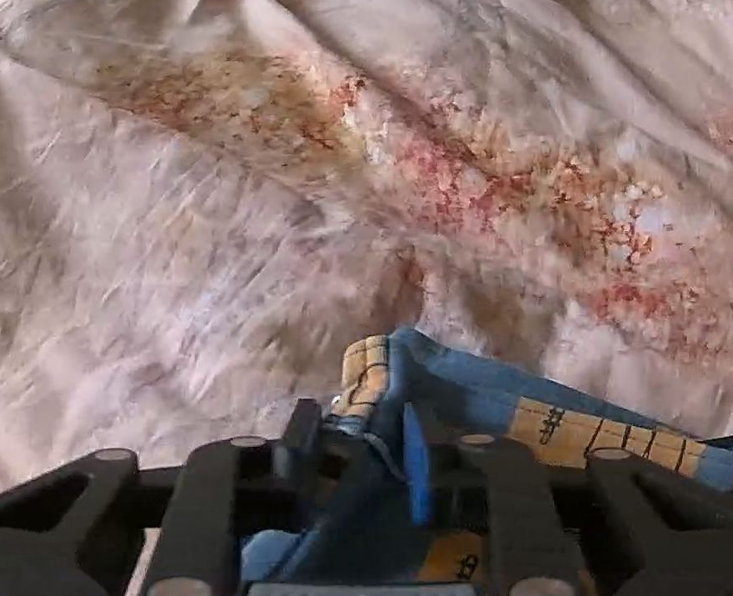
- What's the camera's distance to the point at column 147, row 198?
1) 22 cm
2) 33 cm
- 1) 22 cm
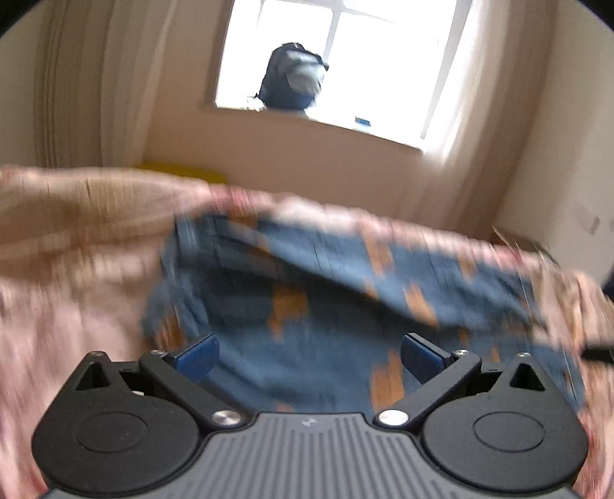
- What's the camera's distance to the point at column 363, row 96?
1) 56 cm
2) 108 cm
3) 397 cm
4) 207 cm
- 4) 207 cm
